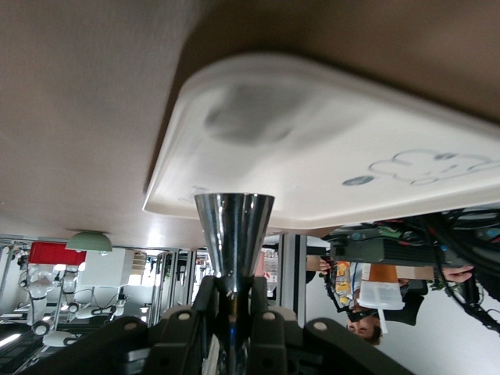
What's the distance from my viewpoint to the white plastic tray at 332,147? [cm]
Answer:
16.2 centimetres.
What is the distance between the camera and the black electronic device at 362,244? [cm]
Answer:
51.6 centimetres.
